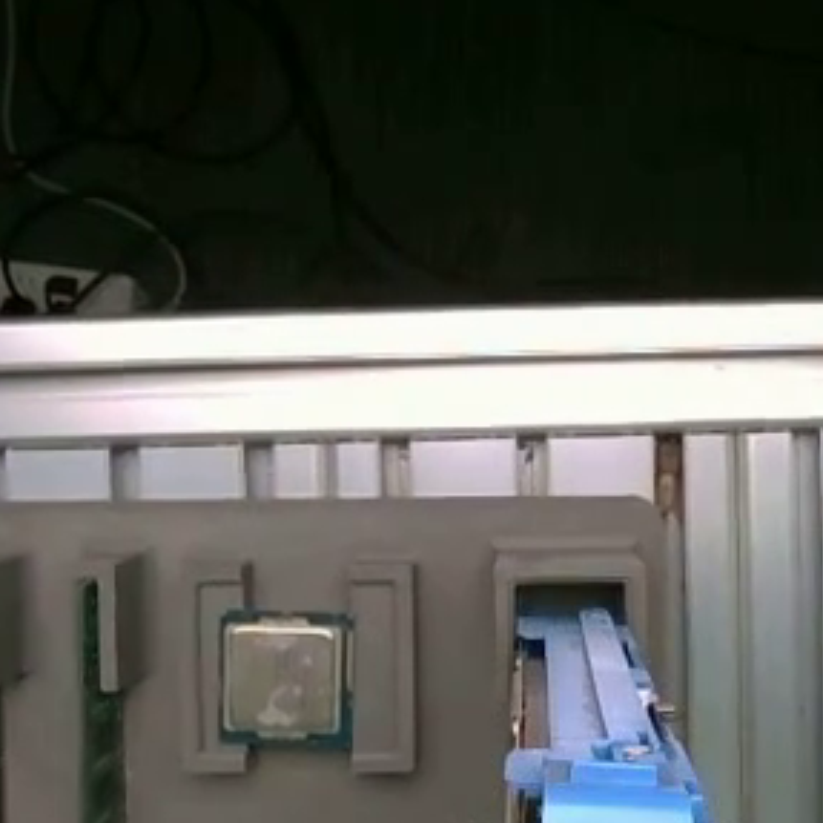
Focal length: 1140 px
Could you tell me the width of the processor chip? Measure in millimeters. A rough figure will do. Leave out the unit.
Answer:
34
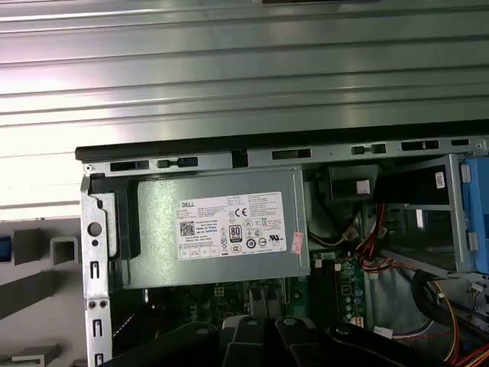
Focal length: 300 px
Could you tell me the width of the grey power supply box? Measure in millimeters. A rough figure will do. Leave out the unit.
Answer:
77
